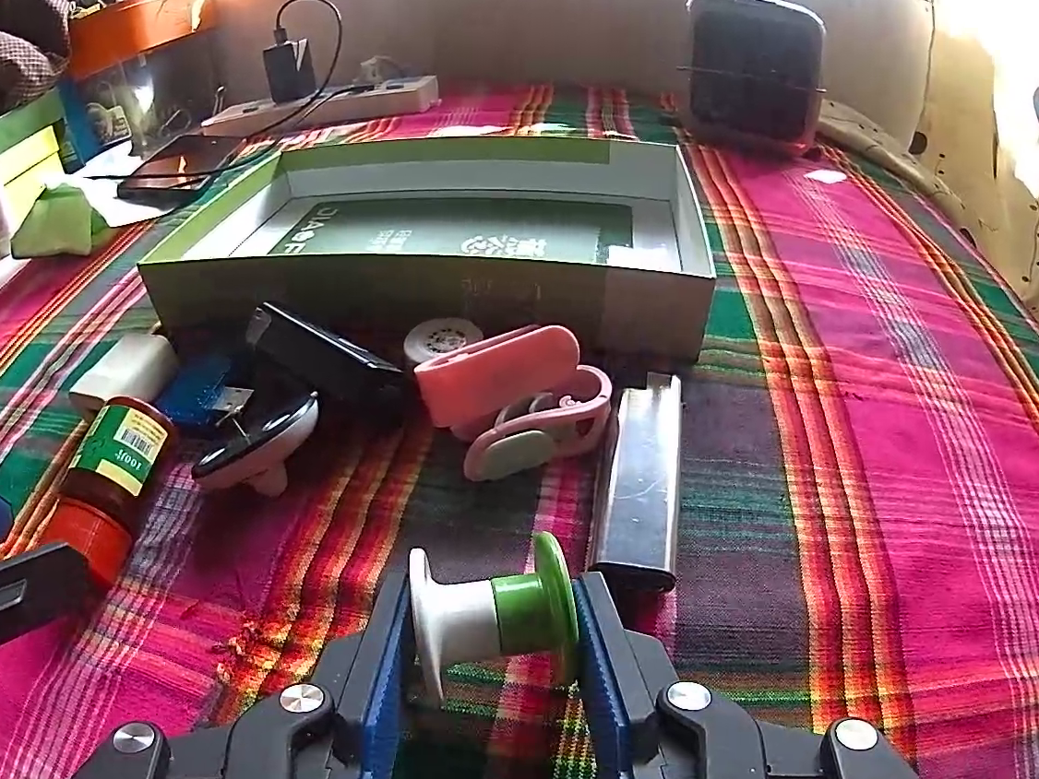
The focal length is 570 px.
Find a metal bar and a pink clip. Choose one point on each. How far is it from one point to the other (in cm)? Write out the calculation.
Metal bar: at (638, 474), depth: about 15.1 cm
Pink clip: at (495, 373), depth: about 15.9 cm
Difference across the image: about 4.8 cm
Depth difference = 15.9 - 15.1 = 0.8 cm
Distance = sqrt(difference across the image^2 + depth difference^2) = sqrt(4.8^2 + 0.8^2) = 4.9 cm
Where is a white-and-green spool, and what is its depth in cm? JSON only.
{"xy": [491, 613], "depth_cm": 10.7}
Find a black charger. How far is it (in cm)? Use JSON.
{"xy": [288, 69], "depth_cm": 46.7}
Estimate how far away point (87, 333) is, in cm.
25.1
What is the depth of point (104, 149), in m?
0.56
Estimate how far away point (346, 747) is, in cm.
6.9
